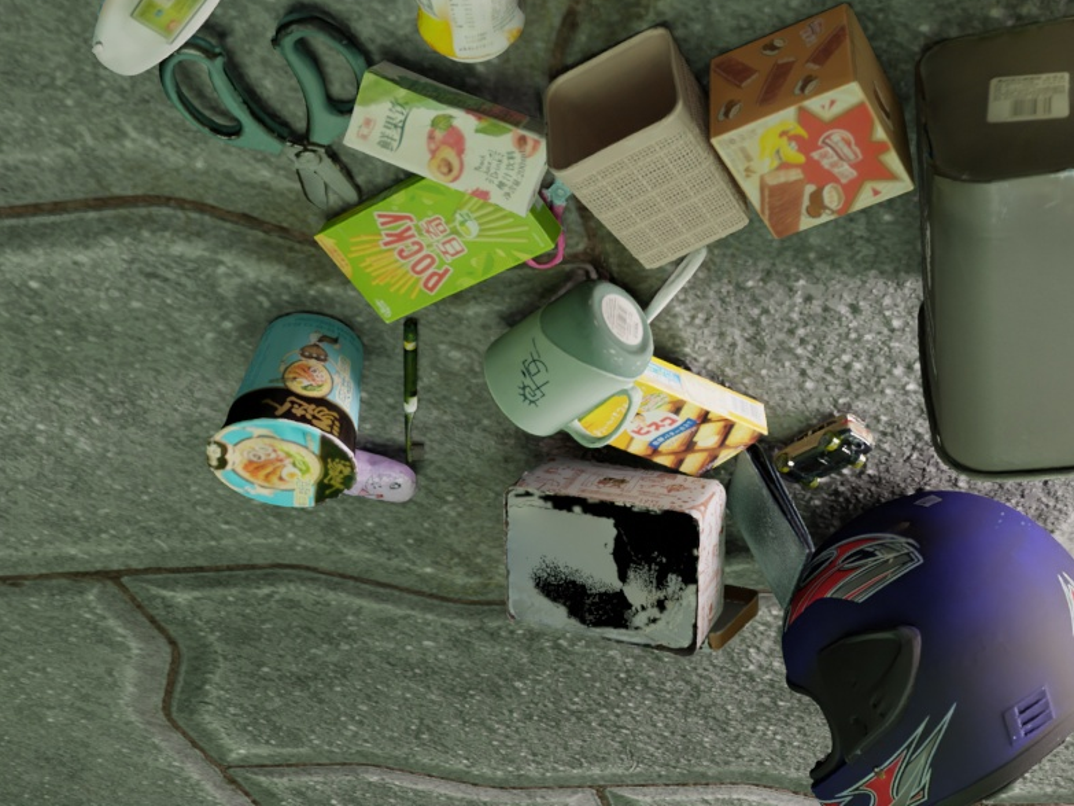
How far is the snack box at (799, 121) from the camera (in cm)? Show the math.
Endpoints: (769, 33), (845, 214)
Actual span ≈ 11.9 cm
Span in pixels = √((845 − 769)² + (214 − 33)²) = 196 px
Focal length ≈ 1260 px
Depth = focal length × actual span ÷ span in pixels = 1260 × 11.9 ÷ 196 = 76.5 cm
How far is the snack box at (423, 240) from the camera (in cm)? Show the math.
Endpoints: (351, 283), (538, 198)
Actual span ≈ 14.2 cm
Span in pixels = √((538 − 351)² + (283 − 198)²) = 205 px
Depth = focal length × actual span ÷ span in pixels = 1260 × 14.2 ÷ 205 = 87.3 cm
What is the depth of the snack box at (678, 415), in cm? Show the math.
Endpoints: (565, 429), (767, 425)
Actual span ≈ 16.2 cm
Span in pixels = √((767 − 565)² + (429 − 425)²) = 202 px
Depth = focal length × actual span ÷ span in pixels = 1260 × 16.2 ÷ 202 = 101.0 cm
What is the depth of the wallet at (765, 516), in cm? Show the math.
Endpoints: (735, 460), (797, 582)
Actual span ≈ 11.7 cm
Span in pixels = √((797 − 735)² + (582 − 460)²) = 137 px
Depth = focal length × actual span ÷ span in pixels = 1260 × 11.7 ÷ 137 = 107.6 cm
